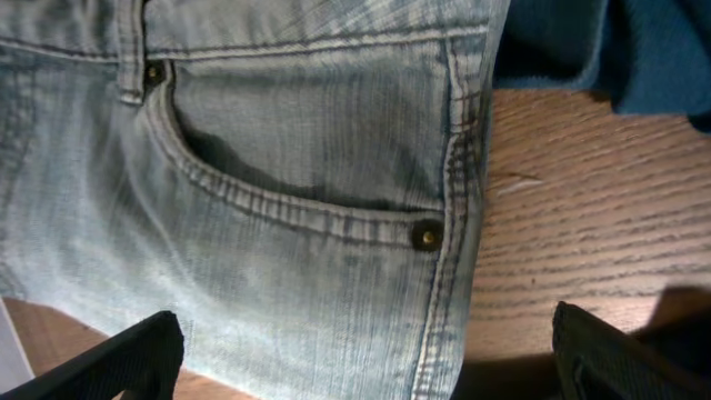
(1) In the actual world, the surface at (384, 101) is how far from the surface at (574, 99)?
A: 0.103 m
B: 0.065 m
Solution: B
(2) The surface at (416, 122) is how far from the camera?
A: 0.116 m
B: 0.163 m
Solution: A
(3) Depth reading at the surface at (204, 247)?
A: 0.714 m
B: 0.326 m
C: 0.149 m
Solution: C
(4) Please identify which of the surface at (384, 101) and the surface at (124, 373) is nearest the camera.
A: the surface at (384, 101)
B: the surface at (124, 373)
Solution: B
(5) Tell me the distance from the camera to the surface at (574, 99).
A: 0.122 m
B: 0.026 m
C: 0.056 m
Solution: A
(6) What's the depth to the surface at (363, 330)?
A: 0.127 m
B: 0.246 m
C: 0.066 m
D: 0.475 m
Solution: A
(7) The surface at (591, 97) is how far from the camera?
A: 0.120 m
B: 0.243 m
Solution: A
